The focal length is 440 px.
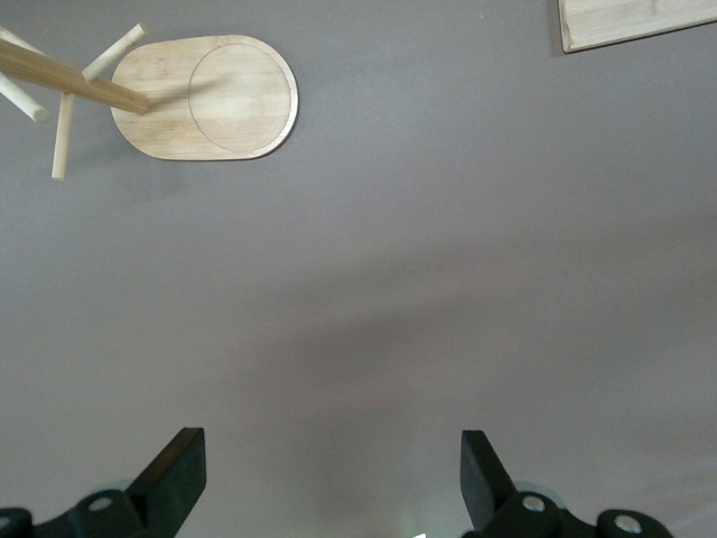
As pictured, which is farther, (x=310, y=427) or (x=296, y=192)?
(x=310, y=427)

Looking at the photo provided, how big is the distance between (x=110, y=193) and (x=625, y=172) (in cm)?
63.5

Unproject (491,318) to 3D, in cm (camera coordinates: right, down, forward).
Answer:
(17.0, 5.9, 57.0)

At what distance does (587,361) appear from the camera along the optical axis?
0.583 m

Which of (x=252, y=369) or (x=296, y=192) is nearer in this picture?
(x=296, y=192)

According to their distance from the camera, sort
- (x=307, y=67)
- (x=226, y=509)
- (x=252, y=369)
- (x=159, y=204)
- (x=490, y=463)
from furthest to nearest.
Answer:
1. (x=226, y=509)
2. (x=252, y=369)
3. (x=159, y=204)
4. (x=307, y=67)
5. (x=490, y=463)

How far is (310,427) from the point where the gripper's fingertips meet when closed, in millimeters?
468

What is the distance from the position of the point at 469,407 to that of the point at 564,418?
0.134 metres

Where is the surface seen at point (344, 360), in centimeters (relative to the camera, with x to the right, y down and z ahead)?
(-2.3, 11.6, 58.2)

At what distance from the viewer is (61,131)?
0.367 metres

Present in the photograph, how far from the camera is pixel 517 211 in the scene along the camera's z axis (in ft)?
1.770

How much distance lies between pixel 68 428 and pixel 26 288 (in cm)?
20.3

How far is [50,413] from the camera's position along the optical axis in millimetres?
594

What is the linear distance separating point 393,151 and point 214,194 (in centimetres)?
22.5

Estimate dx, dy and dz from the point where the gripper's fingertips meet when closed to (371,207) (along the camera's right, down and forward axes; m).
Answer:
(0.022, -0.144, 0.374)

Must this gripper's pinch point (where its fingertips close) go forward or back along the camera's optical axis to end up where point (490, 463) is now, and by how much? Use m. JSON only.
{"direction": "back", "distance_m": 0.040}

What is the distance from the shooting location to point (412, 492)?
62.7cm

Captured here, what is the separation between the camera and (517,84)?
50.7cm

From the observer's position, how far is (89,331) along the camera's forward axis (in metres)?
0.570

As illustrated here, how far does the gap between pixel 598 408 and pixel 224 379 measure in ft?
1.697

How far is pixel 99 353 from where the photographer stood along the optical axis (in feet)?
1.891

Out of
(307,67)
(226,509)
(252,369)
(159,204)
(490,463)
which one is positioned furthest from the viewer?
(226,509)

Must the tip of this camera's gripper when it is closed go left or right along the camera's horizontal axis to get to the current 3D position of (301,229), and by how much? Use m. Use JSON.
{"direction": "left", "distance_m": 0.065}

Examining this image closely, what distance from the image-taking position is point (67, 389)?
0.587 meters

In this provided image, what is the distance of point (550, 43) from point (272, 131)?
33.8 centimetres

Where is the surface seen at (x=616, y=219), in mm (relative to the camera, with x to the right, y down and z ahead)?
(320, -69, 542)

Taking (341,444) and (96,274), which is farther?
(341,444)
